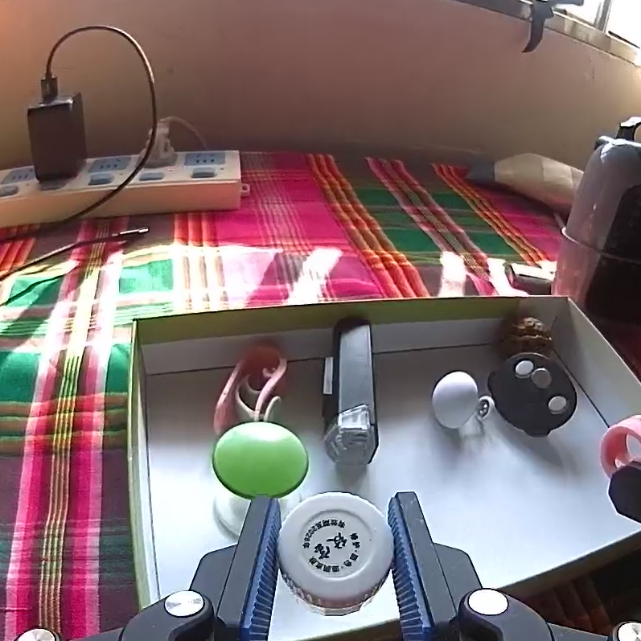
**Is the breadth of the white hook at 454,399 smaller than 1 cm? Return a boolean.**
false

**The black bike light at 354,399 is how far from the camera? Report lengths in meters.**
0.202 m

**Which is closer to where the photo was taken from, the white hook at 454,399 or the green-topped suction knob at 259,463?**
the green-topped suction knob

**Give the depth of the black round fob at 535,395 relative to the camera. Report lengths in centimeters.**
23.5 cm

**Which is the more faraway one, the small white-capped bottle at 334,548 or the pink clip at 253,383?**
the pink clip

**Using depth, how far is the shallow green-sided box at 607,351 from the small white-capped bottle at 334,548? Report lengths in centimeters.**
21.3 cm

